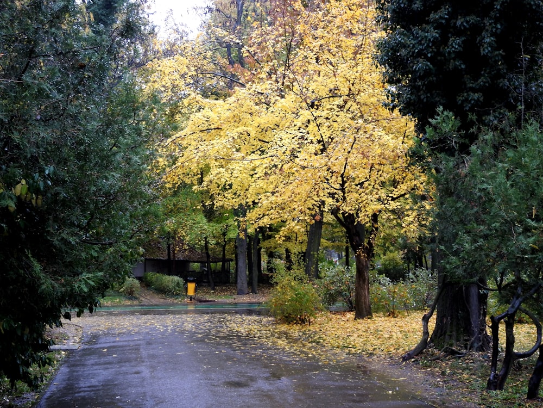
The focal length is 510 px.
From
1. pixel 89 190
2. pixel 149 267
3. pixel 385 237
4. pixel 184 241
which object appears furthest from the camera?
pixel 149 267

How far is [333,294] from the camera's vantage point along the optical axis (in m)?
19.9

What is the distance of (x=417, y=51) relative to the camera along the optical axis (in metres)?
9.65

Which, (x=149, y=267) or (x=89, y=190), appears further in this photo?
(x=149, y=267)

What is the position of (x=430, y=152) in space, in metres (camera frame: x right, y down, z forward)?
(2.63, -0.85, 8.38)

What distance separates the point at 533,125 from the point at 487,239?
1.53m

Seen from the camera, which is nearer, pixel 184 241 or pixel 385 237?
pixel 385 237

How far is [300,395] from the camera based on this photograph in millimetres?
7363

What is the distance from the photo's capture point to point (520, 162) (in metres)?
5.96

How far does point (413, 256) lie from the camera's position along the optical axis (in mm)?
32781

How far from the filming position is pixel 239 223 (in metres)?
27.4

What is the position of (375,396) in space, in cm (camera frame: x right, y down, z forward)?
(152, 281, 741)

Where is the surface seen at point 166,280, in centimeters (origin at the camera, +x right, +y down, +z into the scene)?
(-598, 437, 2884)

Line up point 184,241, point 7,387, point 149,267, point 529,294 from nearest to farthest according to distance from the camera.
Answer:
point 529,294 < point 7,387 < point 184,241 < point 149,267

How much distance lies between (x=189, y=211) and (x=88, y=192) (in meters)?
24.5

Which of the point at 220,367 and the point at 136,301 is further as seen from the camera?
the point at 136,301

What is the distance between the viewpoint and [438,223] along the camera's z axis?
7777mm

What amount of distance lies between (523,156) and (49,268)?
5.25 m

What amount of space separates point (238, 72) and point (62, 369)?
13.7 metres

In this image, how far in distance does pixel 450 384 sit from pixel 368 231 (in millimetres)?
12783

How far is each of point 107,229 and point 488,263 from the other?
4.68m

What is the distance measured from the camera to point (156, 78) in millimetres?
19656

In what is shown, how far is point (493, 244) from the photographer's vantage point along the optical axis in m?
6.16
